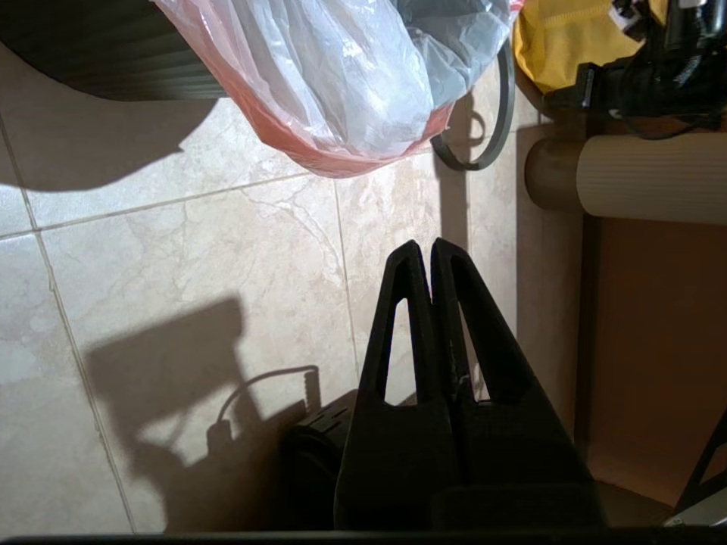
Question: Give me the depth of the bin near <94, 53>. In millimetres, please. Roughly is fine.
Answer: 303

Question: Give me the depth of the point at <181, 392>. In millimetres, please. Roughly is fine.
Answer: 461

Question: Give me the depth of the point at <560, 300>. In millimetres, please. Roughly is fine.
Answer: 1146

